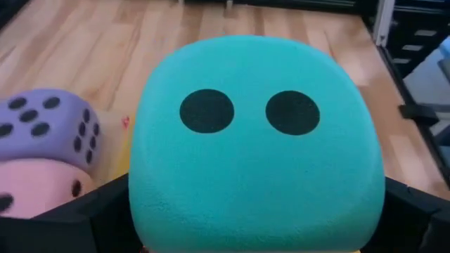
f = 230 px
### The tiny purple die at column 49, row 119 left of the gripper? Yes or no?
yes

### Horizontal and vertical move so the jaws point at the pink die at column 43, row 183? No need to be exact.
Needs 170 mm left and 56 mm down to point at the pink die at column 43, row 183.

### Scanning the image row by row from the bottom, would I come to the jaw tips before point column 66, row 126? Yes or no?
Yes.

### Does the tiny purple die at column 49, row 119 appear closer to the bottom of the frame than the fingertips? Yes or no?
No.

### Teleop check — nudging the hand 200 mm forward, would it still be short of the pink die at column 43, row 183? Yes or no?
no

